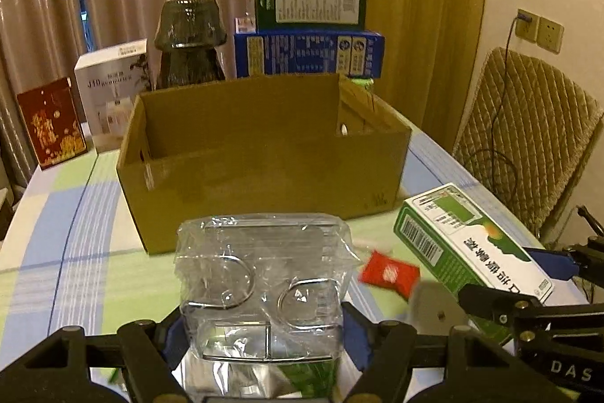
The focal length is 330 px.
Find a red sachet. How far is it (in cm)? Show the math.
Pixel: (388, 276)
Endpoints: (384, 289), (396, 259)
Apparent size = sqrt((396 - 384)^2 + (289 - 259)^2) = 32 px
True size: about 3.6 cm
Depth = focal length * true size / apparent size = 330 * 3.6 / 32 = 37.1 cm
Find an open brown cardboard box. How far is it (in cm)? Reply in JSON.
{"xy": [262, 175], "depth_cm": 35.4}
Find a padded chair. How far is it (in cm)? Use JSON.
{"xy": [528, 135], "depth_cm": 69.2}
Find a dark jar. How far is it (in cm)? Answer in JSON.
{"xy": [190, 46], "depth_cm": 46.9}
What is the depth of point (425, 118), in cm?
97.9
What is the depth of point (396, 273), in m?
0.34
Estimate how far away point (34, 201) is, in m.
0.48
